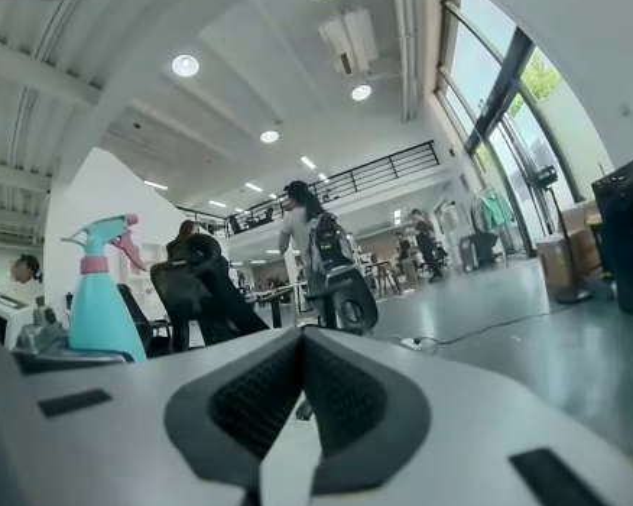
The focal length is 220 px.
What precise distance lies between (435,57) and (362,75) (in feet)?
6.517

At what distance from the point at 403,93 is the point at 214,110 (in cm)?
517.9

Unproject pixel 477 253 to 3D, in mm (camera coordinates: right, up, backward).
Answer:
(3516, -107, -4230)

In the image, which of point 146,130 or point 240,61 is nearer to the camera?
point 240,61

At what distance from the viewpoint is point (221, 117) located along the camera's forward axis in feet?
16.754

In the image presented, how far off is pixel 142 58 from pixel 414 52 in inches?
202.45

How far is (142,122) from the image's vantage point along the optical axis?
13.729 feet

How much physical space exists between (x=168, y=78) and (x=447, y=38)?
6.111 metres

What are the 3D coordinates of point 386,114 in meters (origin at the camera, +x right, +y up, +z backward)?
(2.204, 4.132, -5.688)

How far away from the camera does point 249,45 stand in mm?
3268

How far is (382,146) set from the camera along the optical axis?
5818 millimetres

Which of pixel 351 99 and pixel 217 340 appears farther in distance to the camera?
pixel 351 99

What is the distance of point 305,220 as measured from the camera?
5.319ft

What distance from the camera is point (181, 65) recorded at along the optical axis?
295.9 cm

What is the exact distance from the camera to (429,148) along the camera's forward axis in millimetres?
5444

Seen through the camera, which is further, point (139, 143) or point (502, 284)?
point (139, 143)

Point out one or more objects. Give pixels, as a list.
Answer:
- bottle (104,298)

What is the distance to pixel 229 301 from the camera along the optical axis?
0.822 meters
